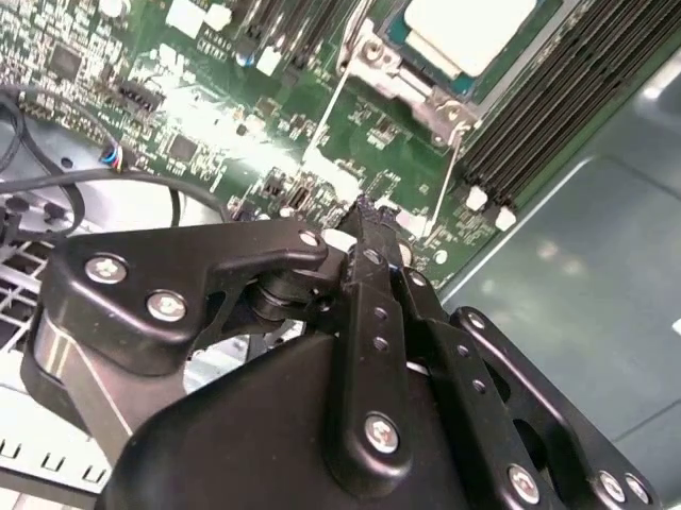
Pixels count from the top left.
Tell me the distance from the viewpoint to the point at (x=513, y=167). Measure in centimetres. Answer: 21.0 cm
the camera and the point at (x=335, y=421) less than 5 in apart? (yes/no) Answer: yes
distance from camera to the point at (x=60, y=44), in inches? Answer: 7.0 in
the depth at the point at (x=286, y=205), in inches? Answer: 8.2 in
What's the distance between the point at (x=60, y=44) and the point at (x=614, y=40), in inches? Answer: 9.4 in
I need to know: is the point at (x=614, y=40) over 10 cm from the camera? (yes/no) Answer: yes
